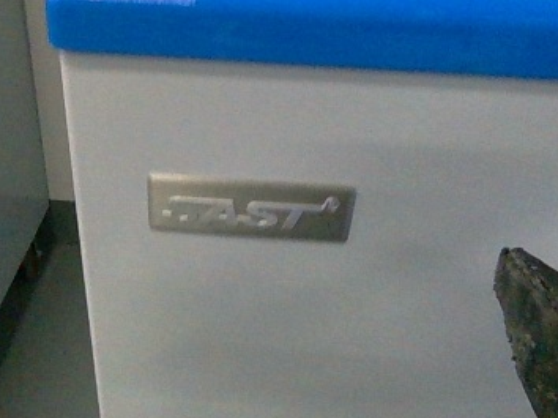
To grab the silver badge at (251,207), do I steer left or right? Reply in plain English. I'd say right.
How far forward, along the gripper's axis, is the silver badge at (251,207) from the tips of the jaws? Reply in plain English. Still 11.1 cm.
